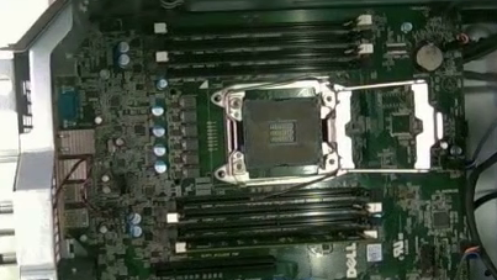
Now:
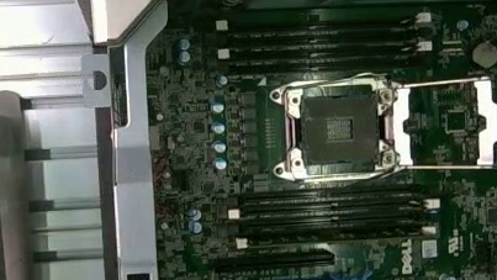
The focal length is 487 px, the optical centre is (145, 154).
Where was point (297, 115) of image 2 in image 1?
[239, 118]
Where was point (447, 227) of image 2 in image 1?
[391, 231]
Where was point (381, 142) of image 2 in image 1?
[324, 145]
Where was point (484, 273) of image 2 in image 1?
[429, 276]
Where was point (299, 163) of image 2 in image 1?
[240, 166]
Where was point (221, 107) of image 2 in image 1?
[160, 110]
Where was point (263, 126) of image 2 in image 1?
[205, 129]
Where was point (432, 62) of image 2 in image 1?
[376, 64]
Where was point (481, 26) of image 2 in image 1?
[426, 28]
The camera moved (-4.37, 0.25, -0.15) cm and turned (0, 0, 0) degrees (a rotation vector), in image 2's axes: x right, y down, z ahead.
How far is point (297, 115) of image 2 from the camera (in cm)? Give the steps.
Match in image 1: (239, 118)
Lens distortion: small
Without the rotation = (239, 118) rotated by (0, 0, 0) degrees = (239, 118)
Shift in x = 239 - 297 = -58 px
Pixels from centre = 239 - 145 = 94 px
Depth = (focal length · move right - pixels from centre · move ahead) / shift = (487 · (-4.37) - 94 · (-0.15)) / (-58) = (-2128.19 - (-14.1)) / (-58) = -2114.09 / (-58) = 36.4 cm
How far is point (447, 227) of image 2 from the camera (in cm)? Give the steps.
Match in image 1: (391, 231)
Lens distortion: small
Without the rotation = (391, 231) rotated by (0, 0, 0) degrees = (391, 231)
Shift in x = 391 - 447 = -56 px
Pixels from centre = 391 - 145 = 246 px
Depth = (focal length · move right - pixels from centre · move ahead) / shift = (487 · (-4.37) - 246 · (-0.15)) / (-56) = (-2128.19 - (-36.9)) / (-56) = -2091.29 / (-56) = 37.3 cm
